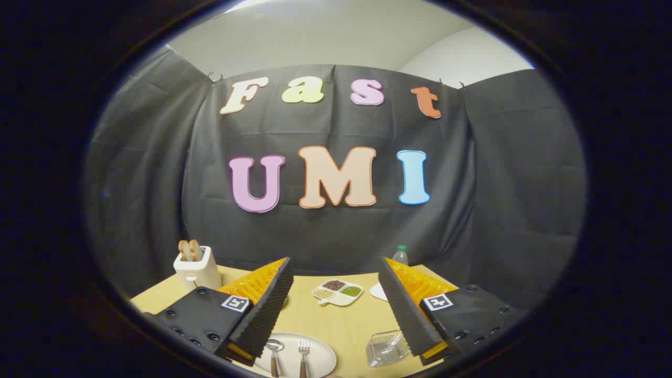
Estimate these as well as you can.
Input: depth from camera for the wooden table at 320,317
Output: 15.2 in
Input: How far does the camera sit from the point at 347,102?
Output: 30.5 in
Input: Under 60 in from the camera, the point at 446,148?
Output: Yes
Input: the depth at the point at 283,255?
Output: 29.4 in
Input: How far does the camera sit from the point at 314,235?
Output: 29.9 in
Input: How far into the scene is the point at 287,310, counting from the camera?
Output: 16.2 in
